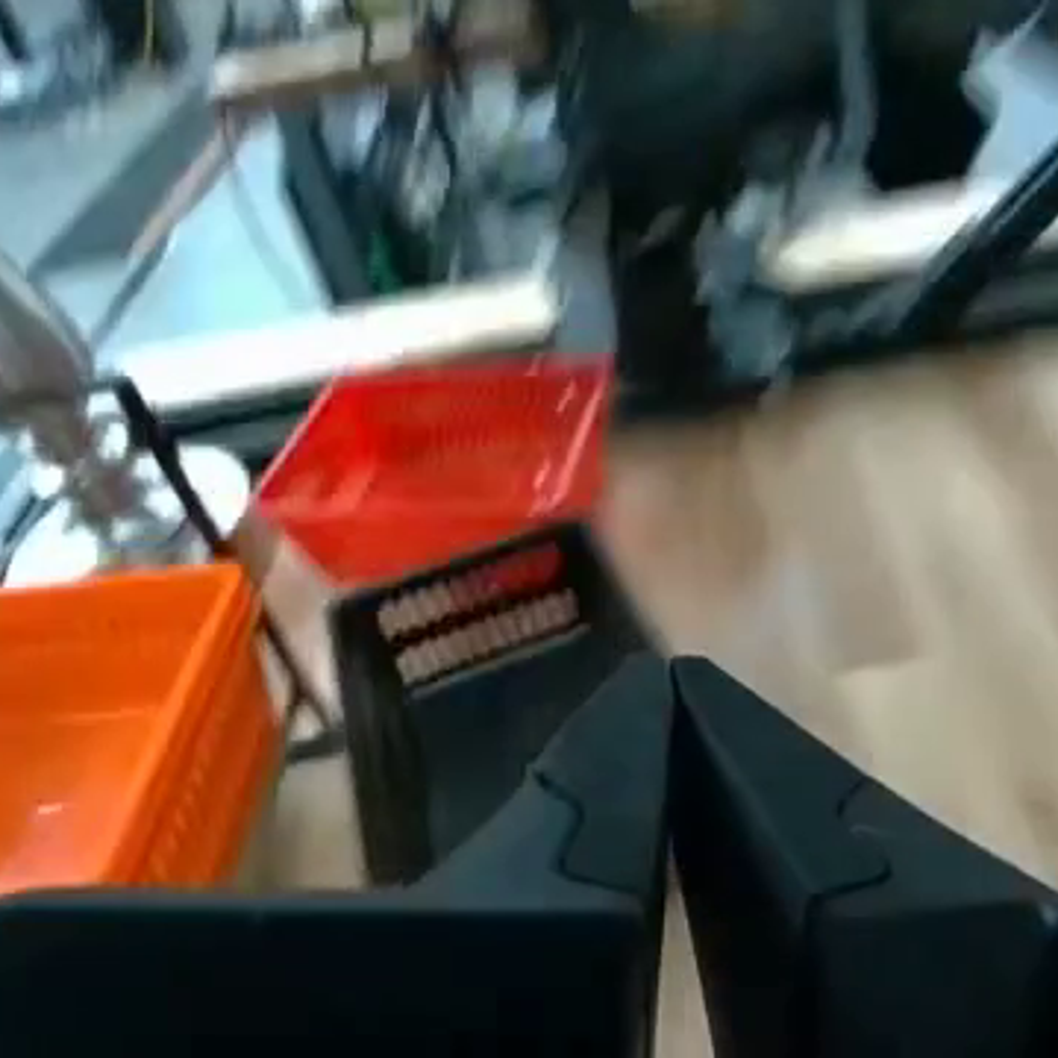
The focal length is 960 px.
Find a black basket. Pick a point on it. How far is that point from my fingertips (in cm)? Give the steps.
Where the fingertips would meet: pixel (685, 704), depth ≈ 11.0 cm
Black basket: pixel (489, 692), depth ≈ 39.4 cm
Ahead = object depth - fingertip depth = 39.4 - 11.0 = 28.4 cm
Right of the fingertips ≈ -5.5 cm
Down from the fingertips ≈ 4.5 cm
Distance = sqrt(ahead^2 + right^2 + down^2) = sqrt(28.4^2 + (-5.5)^2 + 4.5^2) = 29.3 cm
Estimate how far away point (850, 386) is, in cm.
50.8
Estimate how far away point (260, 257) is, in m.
2.832
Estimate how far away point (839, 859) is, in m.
0.061
